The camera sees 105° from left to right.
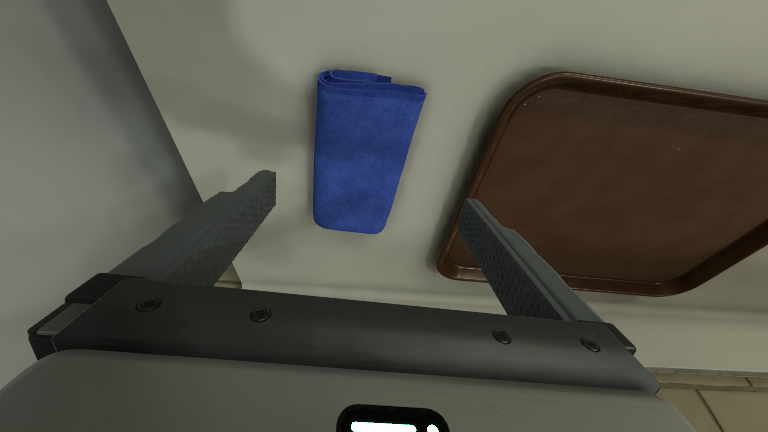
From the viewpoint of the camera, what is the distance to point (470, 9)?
0.225 m

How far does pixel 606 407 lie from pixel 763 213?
522 millimetres

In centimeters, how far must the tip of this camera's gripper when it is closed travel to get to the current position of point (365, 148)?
10.4

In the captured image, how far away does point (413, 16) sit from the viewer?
8.99 inches

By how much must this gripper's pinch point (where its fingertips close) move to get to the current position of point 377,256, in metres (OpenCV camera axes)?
(-0.001, 0.071, 0.238)

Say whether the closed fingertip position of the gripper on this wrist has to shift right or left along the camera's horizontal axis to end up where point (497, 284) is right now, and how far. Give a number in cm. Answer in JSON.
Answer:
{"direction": "right", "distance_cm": 6.5}

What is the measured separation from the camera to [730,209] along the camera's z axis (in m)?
0.363

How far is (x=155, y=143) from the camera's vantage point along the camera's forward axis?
41.8cm

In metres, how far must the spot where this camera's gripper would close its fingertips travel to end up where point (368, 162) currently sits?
0.110

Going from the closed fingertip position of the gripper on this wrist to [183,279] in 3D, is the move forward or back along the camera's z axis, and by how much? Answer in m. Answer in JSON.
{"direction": "back", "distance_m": 0.108}

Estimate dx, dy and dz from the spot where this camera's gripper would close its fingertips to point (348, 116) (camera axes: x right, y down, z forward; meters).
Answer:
(-0.023, -0.078, 0.058)

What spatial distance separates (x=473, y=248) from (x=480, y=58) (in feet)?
0.547

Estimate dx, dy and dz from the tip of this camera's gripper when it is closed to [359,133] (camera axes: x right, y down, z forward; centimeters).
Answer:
(-1.4, -6.8, 7.4)

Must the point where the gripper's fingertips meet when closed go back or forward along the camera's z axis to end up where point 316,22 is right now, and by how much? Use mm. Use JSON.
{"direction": "forward", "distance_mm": 24}

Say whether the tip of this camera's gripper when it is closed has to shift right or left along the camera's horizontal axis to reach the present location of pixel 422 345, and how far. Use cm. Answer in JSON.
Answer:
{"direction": "right", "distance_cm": 1.8}

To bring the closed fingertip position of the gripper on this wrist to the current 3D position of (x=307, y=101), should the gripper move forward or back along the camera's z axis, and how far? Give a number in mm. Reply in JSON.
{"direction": "forward", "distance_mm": 70}

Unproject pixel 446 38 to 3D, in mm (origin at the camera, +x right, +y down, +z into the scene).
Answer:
(50, -142, 239)

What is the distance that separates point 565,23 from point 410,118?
0.448 feet

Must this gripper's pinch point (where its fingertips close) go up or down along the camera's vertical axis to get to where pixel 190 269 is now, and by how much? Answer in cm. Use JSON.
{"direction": "down", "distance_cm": 2.9}

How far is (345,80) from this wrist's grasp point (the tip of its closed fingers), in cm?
11.1
